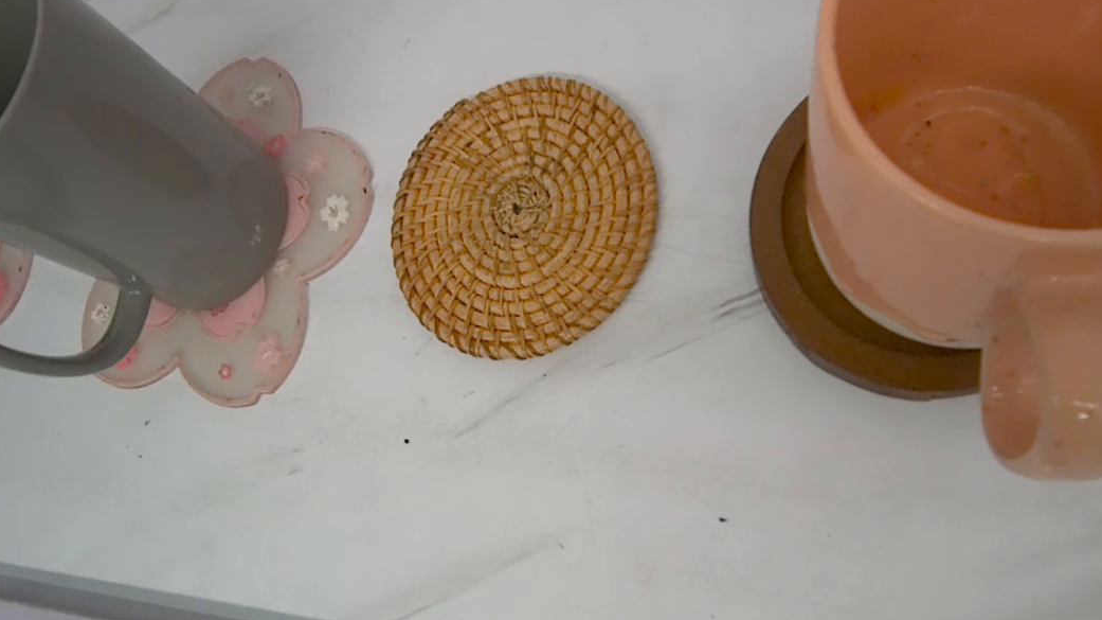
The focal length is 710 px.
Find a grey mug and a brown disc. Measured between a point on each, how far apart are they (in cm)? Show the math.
Grey mug: pixel (21, 125), depth: about 20.1 cm
Brown disc: pixel (529, 196), depth: about 27.2 cm
Gap across the image: about 14.1 cm
Depth gap = 27.2 - 20.1 = 7.1 cm
Straight-line distance = sqrt(gap across the image^2 + depth gap^2) = sqrt(14.1^2 + 7.1^2) = 15.8 cm
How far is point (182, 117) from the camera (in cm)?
25.2
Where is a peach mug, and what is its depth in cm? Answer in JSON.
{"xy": [1086, 33], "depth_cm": 18.2}
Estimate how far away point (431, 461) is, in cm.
26.6
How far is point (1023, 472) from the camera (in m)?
0.151
